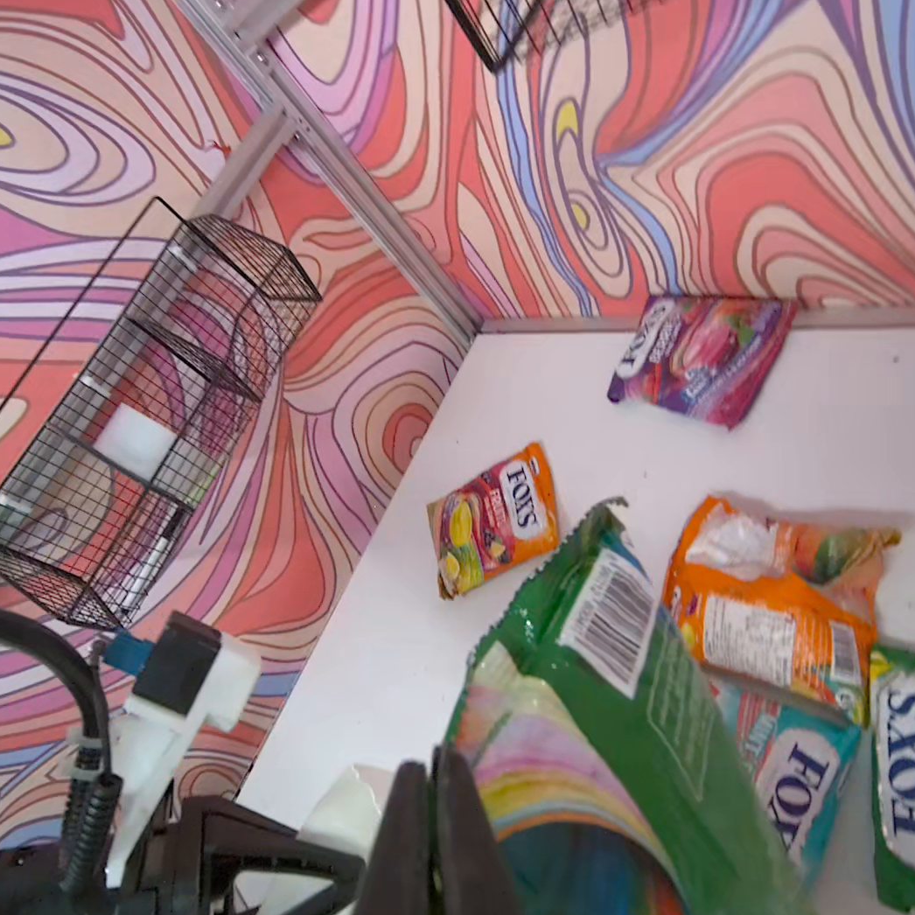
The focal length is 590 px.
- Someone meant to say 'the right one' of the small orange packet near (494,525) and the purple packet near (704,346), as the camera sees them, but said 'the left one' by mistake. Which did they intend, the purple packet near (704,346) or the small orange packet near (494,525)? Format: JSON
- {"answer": "the purple packet"}
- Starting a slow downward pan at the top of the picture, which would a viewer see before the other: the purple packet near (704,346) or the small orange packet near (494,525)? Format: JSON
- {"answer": "the purple packet"}
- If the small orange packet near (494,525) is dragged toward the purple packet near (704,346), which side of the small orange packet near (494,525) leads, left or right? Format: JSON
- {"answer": "right"}
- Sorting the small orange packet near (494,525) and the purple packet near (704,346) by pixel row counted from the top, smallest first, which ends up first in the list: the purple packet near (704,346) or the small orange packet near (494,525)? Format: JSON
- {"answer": "the purple packet"}
